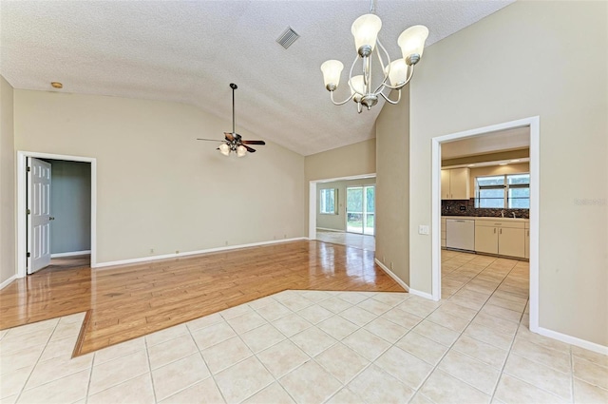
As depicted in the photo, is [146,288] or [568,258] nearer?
[568,258]

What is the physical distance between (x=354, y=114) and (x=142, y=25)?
3720 mm

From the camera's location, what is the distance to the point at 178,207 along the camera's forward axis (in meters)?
5.42

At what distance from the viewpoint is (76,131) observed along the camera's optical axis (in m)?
4.34

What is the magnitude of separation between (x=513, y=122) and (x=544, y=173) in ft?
1.98

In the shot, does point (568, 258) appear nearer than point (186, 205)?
Yes

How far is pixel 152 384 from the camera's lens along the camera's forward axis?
1.63 m

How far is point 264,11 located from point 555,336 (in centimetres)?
477

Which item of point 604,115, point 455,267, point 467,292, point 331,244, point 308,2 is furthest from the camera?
point 331,244

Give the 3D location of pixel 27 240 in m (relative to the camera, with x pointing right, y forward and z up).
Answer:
(-4.93, 4.02, -0.68)

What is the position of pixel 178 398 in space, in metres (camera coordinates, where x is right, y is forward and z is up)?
(-0.84, 1.51, -1.32)

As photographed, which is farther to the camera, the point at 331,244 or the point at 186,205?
the point at 331,244

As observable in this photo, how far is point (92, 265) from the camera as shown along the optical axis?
14.7ft

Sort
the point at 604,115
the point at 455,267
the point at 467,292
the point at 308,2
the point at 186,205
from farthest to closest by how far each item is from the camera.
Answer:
the point at 186,205 > the point at 455,267 > the point at 467,292 > the point at 308,2 > the point at 604,115

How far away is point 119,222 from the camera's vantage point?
4.74 meters

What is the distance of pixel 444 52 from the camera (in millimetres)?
2883

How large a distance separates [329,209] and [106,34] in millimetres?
8923

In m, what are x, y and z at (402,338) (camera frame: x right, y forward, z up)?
(0.95, 2.17, -1.32)

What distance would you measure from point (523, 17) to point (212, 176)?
6031 mm

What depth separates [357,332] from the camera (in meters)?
2.29

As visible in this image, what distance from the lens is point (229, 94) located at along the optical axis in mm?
4965

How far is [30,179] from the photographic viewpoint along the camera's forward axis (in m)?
4.06

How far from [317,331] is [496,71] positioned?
3391mm
